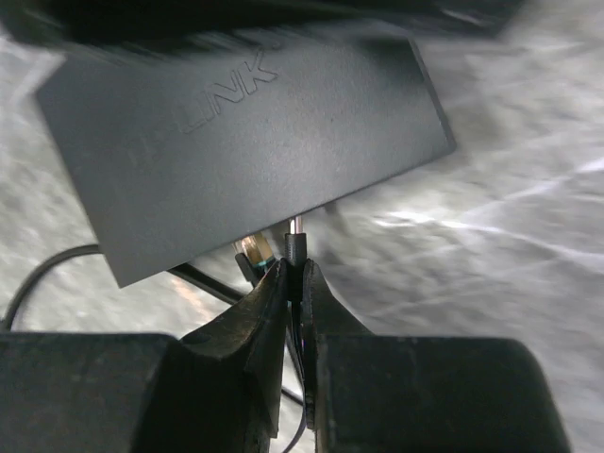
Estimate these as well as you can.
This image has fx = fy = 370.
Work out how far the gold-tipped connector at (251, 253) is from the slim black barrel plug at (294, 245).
~32 millimetres.
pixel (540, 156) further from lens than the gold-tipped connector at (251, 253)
No.
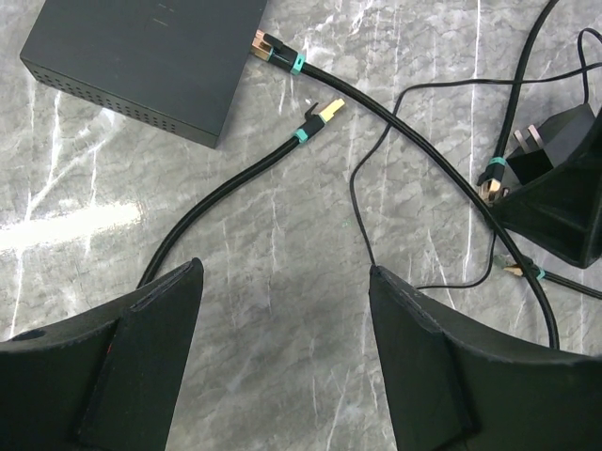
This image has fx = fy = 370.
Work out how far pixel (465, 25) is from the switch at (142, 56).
~257 millimetres.
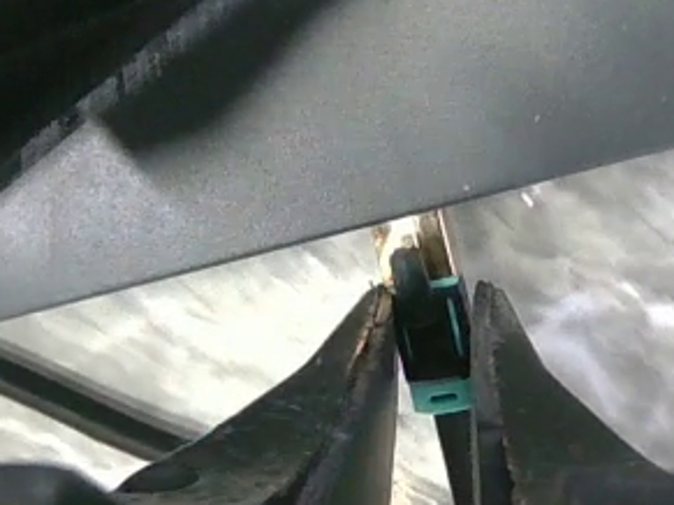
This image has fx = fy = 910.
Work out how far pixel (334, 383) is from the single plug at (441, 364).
~40 millimetres.
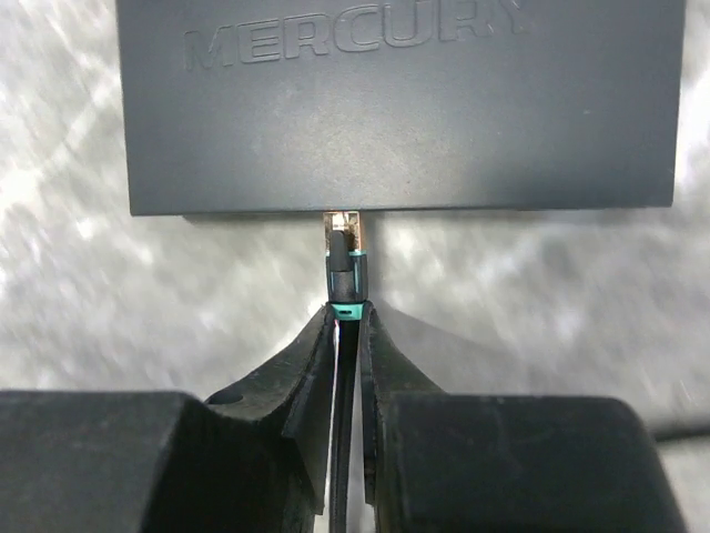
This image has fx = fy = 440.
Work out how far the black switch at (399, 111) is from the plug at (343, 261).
~47 millimetres.
